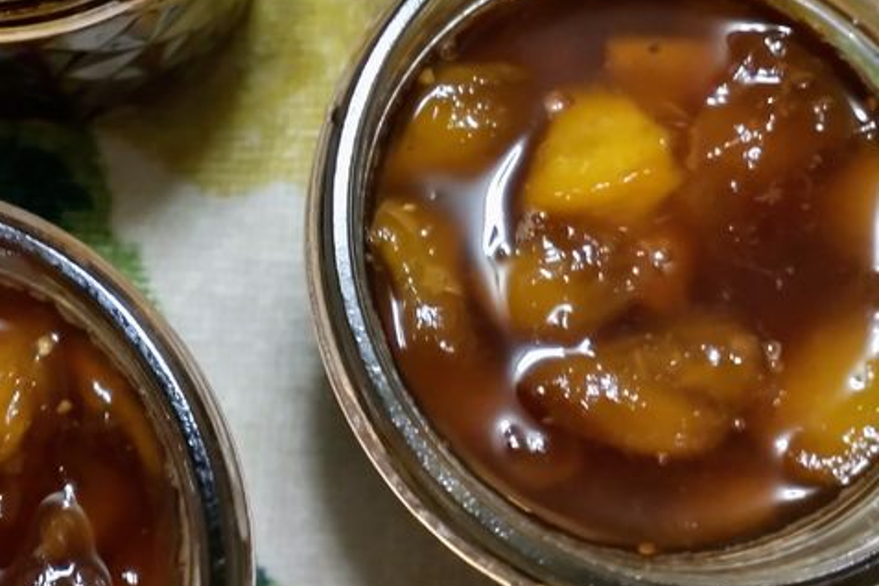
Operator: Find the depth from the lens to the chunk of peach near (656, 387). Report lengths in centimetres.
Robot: Maybe 32.3 centimetres.
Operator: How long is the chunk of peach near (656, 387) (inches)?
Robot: Probably 1.0 inches.
